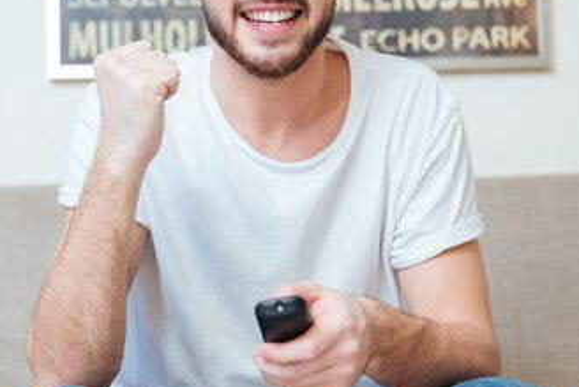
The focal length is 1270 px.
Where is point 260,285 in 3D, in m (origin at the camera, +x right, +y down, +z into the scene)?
(-0.04, 0.12, 1.71)

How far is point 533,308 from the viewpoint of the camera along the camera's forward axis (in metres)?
2.22

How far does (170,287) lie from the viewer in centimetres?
172

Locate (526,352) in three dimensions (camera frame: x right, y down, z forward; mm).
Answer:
(404, 270, 2208)

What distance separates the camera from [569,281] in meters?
2.24

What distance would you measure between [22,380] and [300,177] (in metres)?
0.61

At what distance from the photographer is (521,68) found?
8.27ft

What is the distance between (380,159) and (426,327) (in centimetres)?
31

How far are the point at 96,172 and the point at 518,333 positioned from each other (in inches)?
36.0

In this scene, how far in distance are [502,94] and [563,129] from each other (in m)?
0.14

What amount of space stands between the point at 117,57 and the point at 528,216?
912mm

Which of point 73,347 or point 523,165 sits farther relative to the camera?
point 523,165

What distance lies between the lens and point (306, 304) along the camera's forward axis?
1.37 m

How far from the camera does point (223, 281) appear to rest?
1715 millimetres

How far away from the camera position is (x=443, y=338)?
5.05 feet

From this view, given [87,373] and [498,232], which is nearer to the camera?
[87,373]

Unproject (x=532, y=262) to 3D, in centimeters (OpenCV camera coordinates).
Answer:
(42, 12, 224)

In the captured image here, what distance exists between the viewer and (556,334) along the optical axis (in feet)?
7.28

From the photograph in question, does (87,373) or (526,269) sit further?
(526,269)

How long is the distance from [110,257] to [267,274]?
0.80 feet

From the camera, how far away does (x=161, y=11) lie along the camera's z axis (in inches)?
97.4
